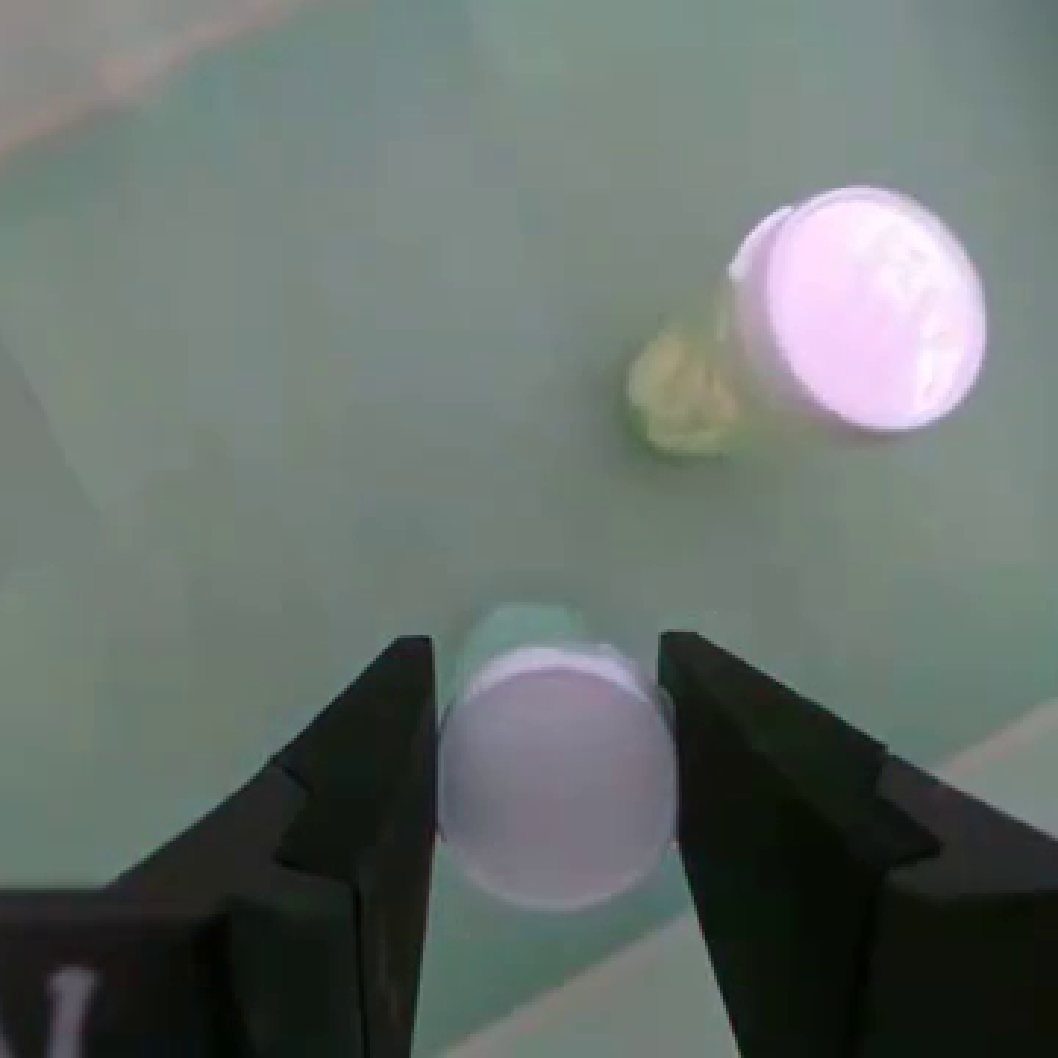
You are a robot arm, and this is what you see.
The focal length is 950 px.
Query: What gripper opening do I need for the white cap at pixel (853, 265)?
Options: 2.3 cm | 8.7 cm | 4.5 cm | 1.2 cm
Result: 2.3 cm
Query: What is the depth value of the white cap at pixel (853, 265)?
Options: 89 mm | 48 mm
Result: 89 mm
